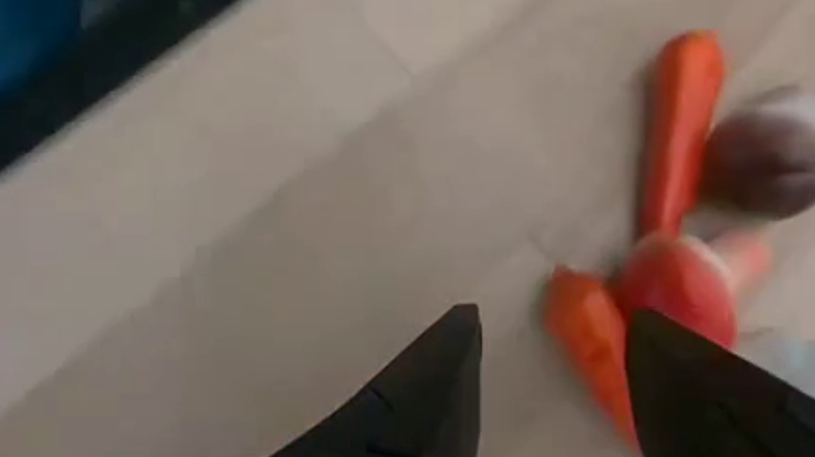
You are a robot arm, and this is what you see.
jaws-to-orange carrot located at 678,119 translation: Right: 3 cm, then up: 3 cm, then forward: 5 cm
